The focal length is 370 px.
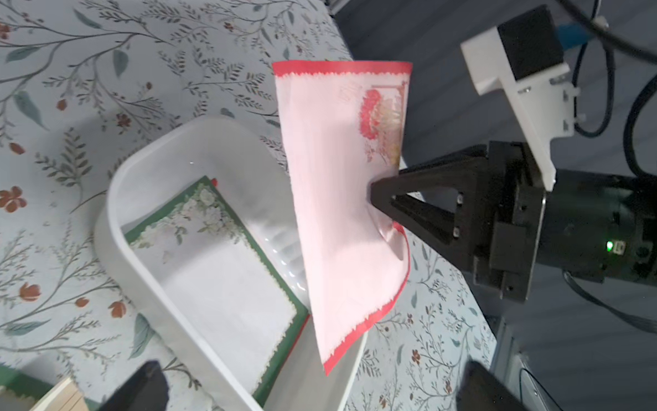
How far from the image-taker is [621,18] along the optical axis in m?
0.574

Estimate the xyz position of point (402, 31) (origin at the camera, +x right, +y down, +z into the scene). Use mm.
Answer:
(149, -333, 738)

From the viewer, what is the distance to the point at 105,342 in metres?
0.260

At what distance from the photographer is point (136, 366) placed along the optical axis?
10.66 inches

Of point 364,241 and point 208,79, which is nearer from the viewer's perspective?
point 364,241

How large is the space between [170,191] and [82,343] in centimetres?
13.0

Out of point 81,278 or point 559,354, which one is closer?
point 81,278

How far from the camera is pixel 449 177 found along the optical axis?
0.227 meters

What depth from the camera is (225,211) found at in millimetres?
371

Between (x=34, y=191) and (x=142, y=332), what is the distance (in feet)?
0.401

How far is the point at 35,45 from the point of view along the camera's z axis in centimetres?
28.2

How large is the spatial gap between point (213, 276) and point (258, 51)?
309 mm

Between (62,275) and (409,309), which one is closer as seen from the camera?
(62,275)

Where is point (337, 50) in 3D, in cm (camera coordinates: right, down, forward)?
(1.7, -27.7, 68.7)

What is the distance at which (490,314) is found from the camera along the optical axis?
0.782m

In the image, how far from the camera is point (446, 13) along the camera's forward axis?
688mm

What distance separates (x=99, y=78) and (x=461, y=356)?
609 millimetres

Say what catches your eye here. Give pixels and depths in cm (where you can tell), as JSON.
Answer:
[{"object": "green-bordered sheet", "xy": [229, 280], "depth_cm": 34.6}, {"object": "white storage box", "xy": [124, 191]}]
